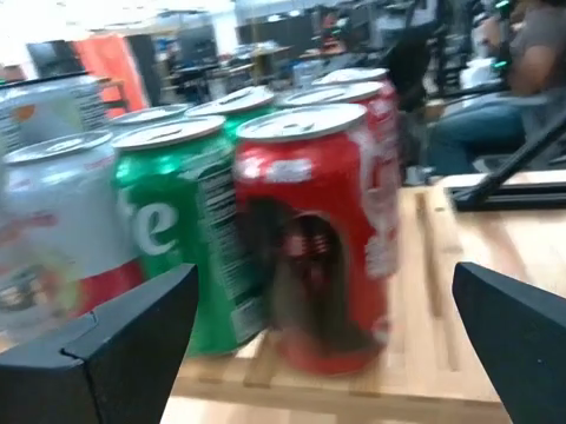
To help a person at the camera spot the red can at (309, 192), should I tell them it's left or right of the green aluminium soda can at (172, 169)?

Right

From the camera's view, to catch the green aluminium soda can at (172, 169) before it topples sideways into the red can at (309, 192), put the support on its left or right side?

Right

